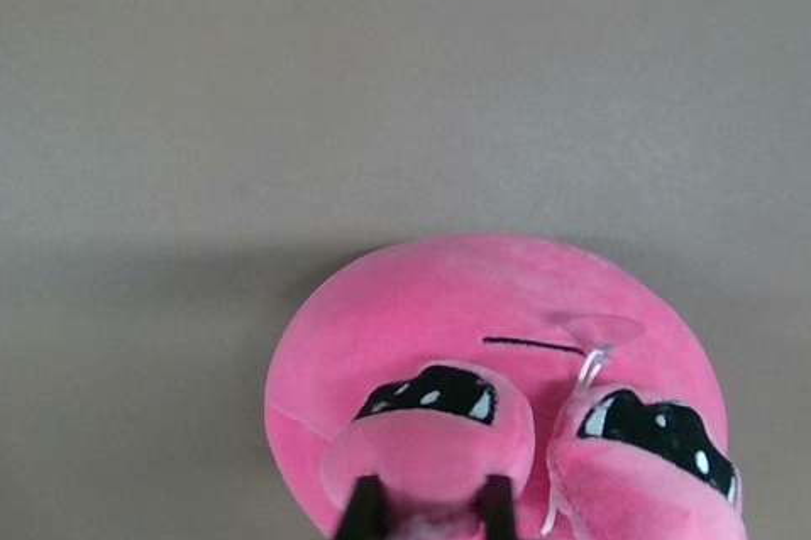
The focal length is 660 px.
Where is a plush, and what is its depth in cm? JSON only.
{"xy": [395, 405], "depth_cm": 17.5}
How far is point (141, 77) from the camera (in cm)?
32.6
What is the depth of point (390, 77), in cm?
32.8
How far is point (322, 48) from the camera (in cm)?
32.6
